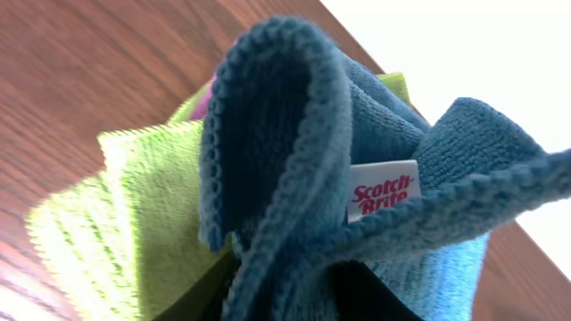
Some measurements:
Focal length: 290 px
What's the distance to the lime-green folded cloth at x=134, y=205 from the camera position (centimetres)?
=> Close to 9.3 centimetres.
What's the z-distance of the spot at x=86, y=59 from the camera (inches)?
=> About 6.8 inches from the camera.
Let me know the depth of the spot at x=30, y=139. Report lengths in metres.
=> Depth: 0.158 metres.
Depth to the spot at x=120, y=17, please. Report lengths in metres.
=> About 0.184 metres.
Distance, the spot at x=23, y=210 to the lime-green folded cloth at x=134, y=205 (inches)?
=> Best guess: 4.3 inches.
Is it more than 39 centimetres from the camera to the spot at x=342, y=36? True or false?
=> False
